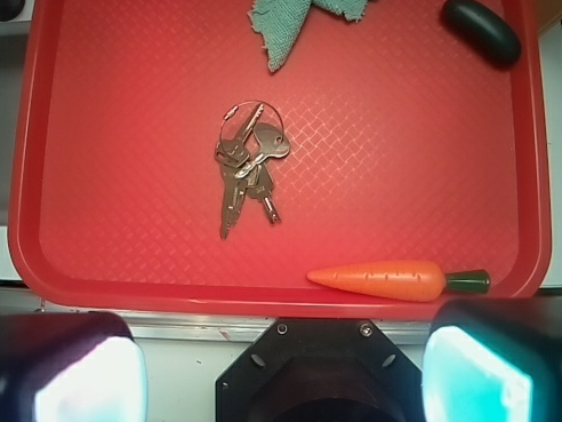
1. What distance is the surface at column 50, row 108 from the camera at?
11.4 inches
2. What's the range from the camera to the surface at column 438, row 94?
11.7 inches
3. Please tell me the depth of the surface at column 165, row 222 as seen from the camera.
11.3 inches
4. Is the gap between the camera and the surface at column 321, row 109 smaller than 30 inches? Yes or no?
Yes
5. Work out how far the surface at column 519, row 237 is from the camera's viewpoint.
11.4 inches
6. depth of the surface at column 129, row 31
11.6 inches
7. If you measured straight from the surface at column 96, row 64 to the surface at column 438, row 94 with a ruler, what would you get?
10.9 inches
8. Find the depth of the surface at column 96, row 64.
11.5 inches
